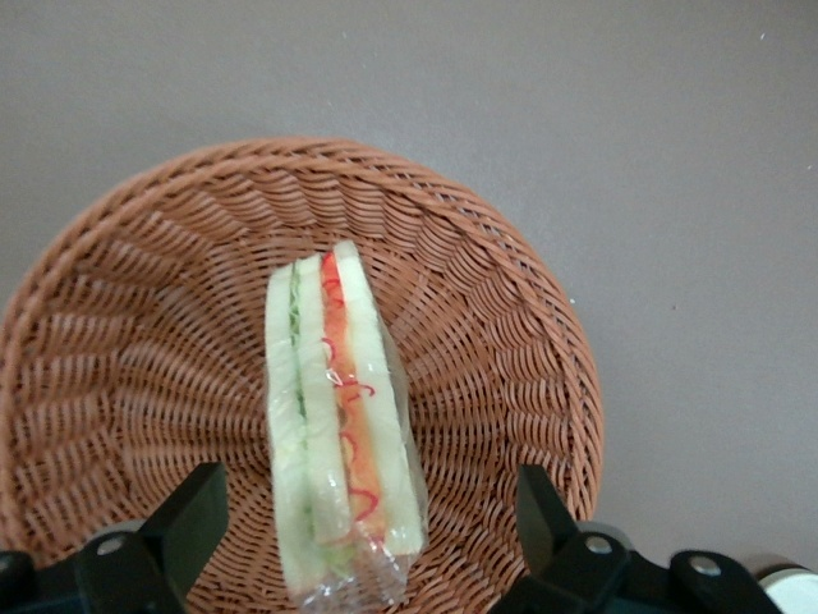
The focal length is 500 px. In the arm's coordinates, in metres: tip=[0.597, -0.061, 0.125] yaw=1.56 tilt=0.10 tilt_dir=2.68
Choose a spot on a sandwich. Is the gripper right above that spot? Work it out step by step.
Sandwich: at (334, 435)
Spot straight below the gripper: (376, 461)
Error right in the image ≈ -0.015 m
Error up in the image ≈ 0.008 m
Image right, in the arm's axes = (cos(yaw), sin(yaw)) = (cos(1.56), sin(1.56)) = (0.011, 1.000)
Image up, in the arm's axes = (-sin(yaw), cos(yaw)) = (-1.000, 0.011)
Move = error right × image right + error up × image up = -0.015 × (0.011, 1.000) + 0.008 × (-1.000, 0.011) = (-0.008, -0.015) m
Target = tip + move = (0.597, -0.061) + (-0.008, -0.015) = (0.589, -0.076) m
Length of the move = √((-0.008)² + (-0.015)²) = 0.017 m
Lined up (within 0.02 m)? 0.017 < 0.02, so yes
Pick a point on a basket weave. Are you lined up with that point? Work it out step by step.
Basket weave: at (142, 346)
Spot straight below the gripper: (376, 461)
Error right in the image ≈ -0.129 m
Error up in the image ≈ 0.028 m
Image right, in the arm's axes = (cos(yaw), sin(yaw)) = (cos(1.56), sin(1.56)) = (0.011, 1.000)
Image up, in the arm's axes = (-sin(yaw), cos(yaw)) = (-1.000, 0.011)
Move = error right × image right + error up × image up = -0.129 × (0.011, 1.000) + 0.028 × (-1.000, 0.011) = (-0.029, -0.129) m
Target = tip + move = (0.597, -0.061) + (-0.029, -0.129) = (0.568, -0.190) m
Length of the move = √((-0.029)² + (-0.129)²) = 0.132 m
Lined up (within 0.02 m)? 0.132 ≥ 0.02, so no
